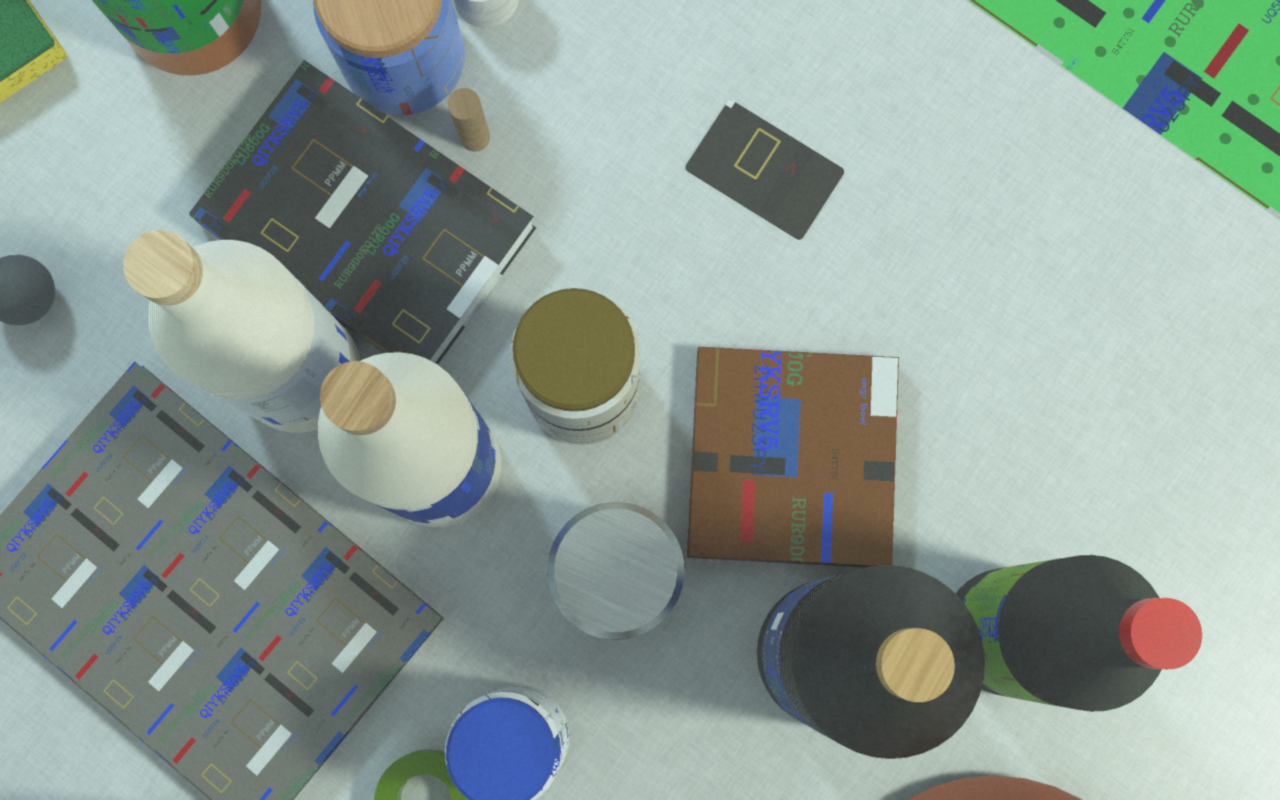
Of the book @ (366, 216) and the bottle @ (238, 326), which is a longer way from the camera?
The book.
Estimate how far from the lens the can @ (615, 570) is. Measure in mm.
885 millimetres.
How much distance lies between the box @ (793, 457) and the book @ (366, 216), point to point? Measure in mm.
294 millimetres.
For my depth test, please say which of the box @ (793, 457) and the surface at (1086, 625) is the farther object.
The box @ (793, 457).
